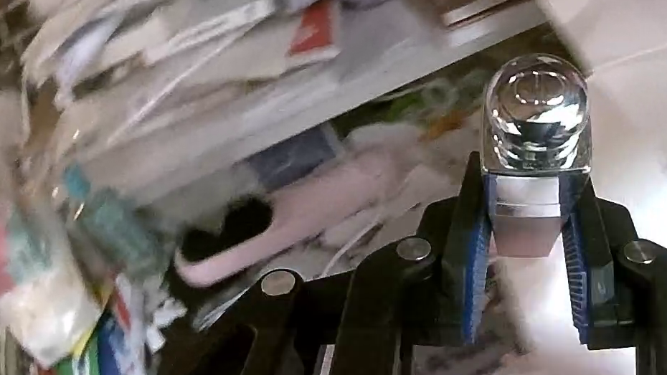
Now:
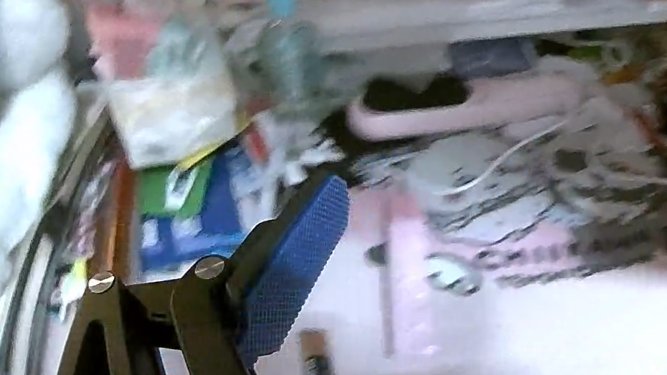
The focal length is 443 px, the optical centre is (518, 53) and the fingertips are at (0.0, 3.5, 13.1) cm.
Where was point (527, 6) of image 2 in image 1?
[298, 97]
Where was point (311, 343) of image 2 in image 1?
out of view
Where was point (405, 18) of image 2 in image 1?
[187, 151]
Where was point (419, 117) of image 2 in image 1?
[234, 255]
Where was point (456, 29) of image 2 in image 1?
[235, 148]
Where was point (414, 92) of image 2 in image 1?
[215, 235]
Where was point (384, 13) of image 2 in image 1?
[170, 151]
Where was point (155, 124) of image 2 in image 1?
[39, 328]
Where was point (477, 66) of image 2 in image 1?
[281, 170]
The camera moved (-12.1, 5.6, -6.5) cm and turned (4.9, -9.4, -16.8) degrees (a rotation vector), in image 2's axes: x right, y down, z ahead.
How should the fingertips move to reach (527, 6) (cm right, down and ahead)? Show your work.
Match in image 1: (298, 97)
Lens distortion: too large to triangulate
Depth by eye ≈ 37.0 cm
Right of the camera = (x − centre x) × depth ÷ focal length = (527 − 518) × 37.0 ÷ 443 = 0.8 cm
Down from the camera = (y − centre y) × depth ÷ focal length = (6 − 53) × 37.0 ÷ 443 = -3.9 cm
From the fingertips = (right, down, depth) − fingertips = (0.8, -3.9, 37.0) − (0.0, 3.5, 13.1) = (0.8, -7.4, 23.9) cm
Between the fingers? no
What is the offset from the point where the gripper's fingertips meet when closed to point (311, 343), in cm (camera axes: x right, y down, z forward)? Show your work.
Match in image 1: out of view, so can't triangulate
Depth by eye ≈ 17.1 cm
Right of the camera ≈ -10.5 cm
Down from the camera ≈ 14.7 cm
From the fingertips = (right, down, depth) − fingertips = (-10.5, 14.7, 17.1) − (0.0, 3.5, 13.1) = (-10.5, 11.2, 4.0) cm
Between the fingers? no
